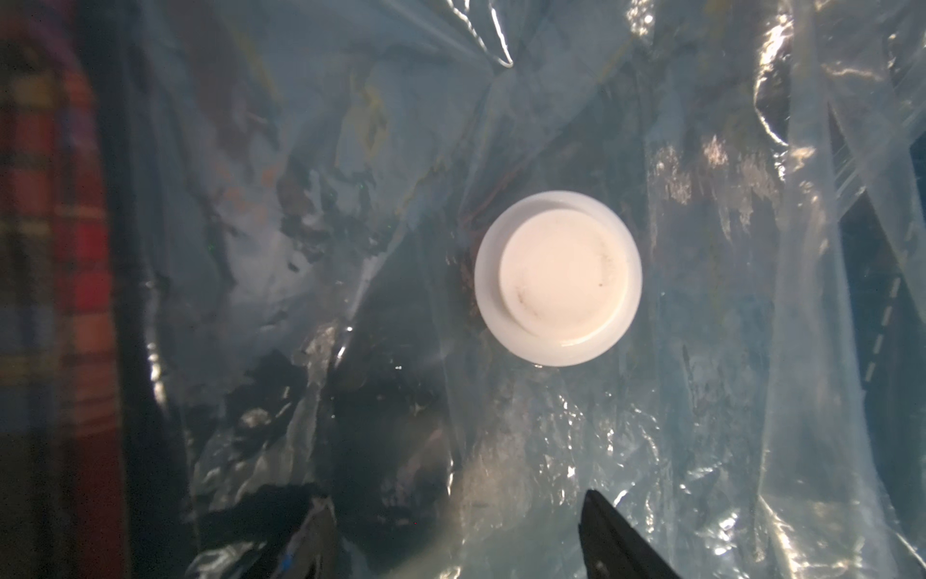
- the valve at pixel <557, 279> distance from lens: 0.085 meters
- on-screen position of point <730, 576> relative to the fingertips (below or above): below
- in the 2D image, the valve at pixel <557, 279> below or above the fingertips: above
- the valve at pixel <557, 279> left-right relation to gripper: right
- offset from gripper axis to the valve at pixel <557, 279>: 0.026 meters to the right, then 0.053 meters up
